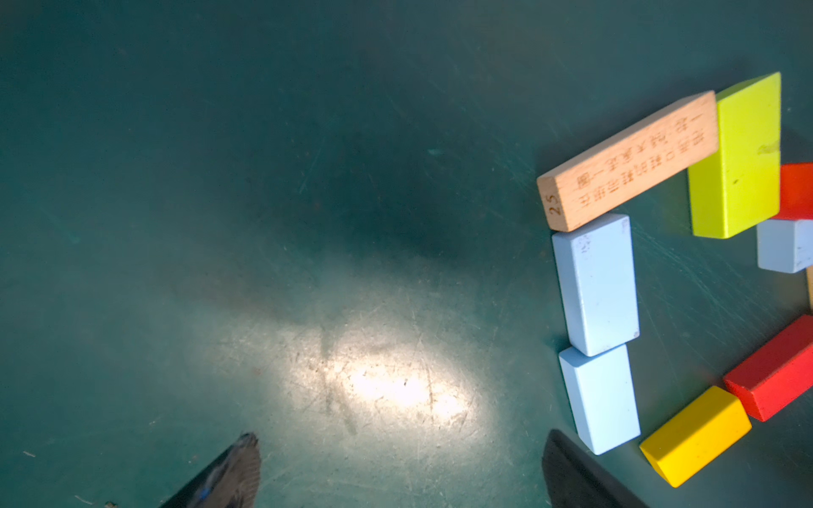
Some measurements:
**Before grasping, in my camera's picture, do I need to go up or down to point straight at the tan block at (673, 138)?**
Up

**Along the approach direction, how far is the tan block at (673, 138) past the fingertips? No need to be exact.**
7 centimetres

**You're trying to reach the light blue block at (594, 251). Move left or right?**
Right

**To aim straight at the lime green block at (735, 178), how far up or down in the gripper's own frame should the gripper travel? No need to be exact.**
6 centimetres up

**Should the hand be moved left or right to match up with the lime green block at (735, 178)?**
Right

